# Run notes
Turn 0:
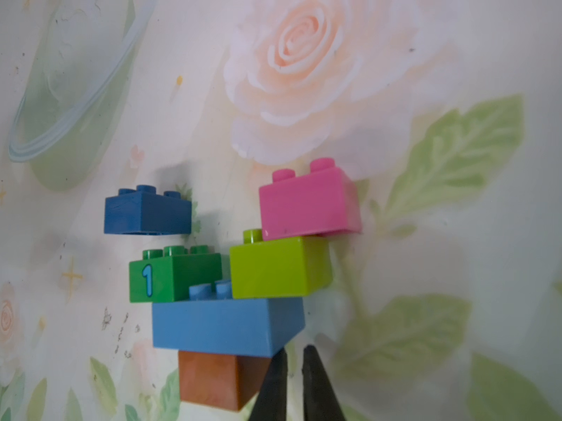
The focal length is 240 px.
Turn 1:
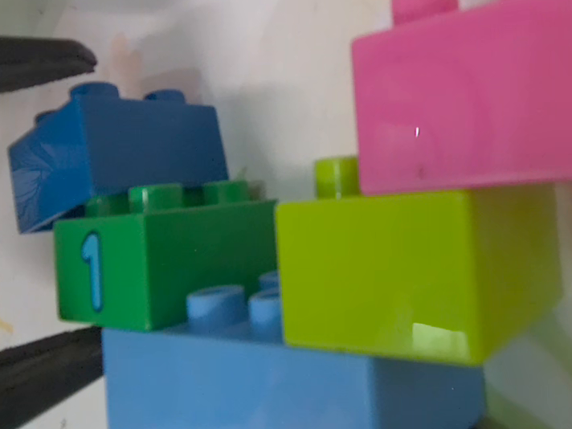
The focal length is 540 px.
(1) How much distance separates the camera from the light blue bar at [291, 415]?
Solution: about 3.4 inches
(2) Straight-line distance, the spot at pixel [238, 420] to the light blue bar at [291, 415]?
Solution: about 0.4 inches
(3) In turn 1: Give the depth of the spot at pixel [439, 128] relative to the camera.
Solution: about 2.5 inches
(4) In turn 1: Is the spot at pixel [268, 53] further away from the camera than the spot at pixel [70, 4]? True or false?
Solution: false
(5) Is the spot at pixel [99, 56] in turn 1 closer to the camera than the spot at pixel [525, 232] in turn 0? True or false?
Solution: false
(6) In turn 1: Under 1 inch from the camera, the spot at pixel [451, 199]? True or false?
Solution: false
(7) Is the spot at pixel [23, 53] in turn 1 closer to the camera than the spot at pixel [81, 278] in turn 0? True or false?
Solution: true
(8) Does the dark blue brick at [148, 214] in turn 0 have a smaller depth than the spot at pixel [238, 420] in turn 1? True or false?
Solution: false
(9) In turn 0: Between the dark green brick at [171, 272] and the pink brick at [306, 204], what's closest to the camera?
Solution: the pink brick
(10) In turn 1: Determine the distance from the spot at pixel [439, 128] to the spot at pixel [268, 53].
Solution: about 2.8 inches
